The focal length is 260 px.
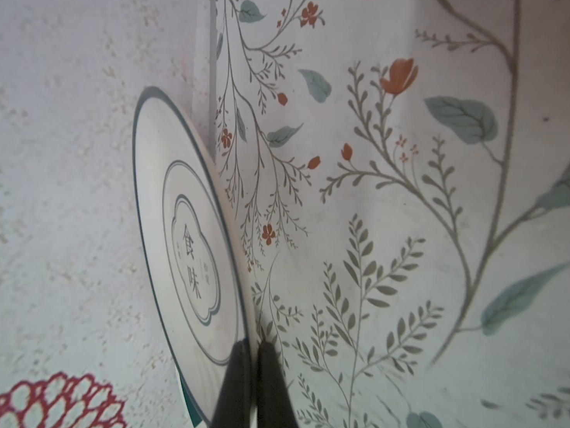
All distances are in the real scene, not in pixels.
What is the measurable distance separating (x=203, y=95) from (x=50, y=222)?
7.14 inches

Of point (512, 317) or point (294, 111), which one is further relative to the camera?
point (294, 111)

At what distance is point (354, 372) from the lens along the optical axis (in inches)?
6.66

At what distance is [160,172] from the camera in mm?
151

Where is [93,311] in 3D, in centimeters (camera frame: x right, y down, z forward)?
(-18.4, 8.7, 23.1)

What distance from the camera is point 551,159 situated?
0.354 feet

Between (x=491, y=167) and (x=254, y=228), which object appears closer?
(x=491, y=167)

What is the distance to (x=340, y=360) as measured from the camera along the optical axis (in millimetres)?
175

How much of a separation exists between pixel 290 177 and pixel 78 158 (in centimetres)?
18.5

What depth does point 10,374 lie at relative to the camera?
0.625 ft

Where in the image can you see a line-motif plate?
[182,224]

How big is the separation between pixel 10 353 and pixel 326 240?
0.872 ft

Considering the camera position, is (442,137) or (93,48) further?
(93,48)

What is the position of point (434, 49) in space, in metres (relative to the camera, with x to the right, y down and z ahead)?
(0.068, -0.071, 0.127)

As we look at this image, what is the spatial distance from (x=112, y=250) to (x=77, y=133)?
105 millimetres

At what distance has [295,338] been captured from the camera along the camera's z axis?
19.9cm

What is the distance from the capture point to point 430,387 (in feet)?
0.465

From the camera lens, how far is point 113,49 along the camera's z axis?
0.700 ft
